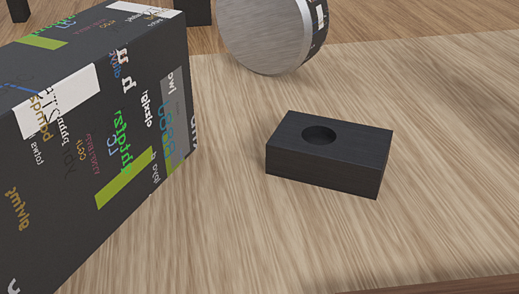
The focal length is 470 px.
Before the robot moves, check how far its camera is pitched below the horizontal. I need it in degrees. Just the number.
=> 35
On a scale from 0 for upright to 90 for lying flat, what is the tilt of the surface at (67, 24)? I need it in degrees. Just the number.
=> 90
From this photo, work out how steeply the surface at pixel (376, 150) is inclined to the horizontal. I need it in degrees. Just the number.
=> 0
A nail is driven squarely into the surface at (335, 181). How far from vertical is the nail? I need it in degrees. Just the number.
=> 90
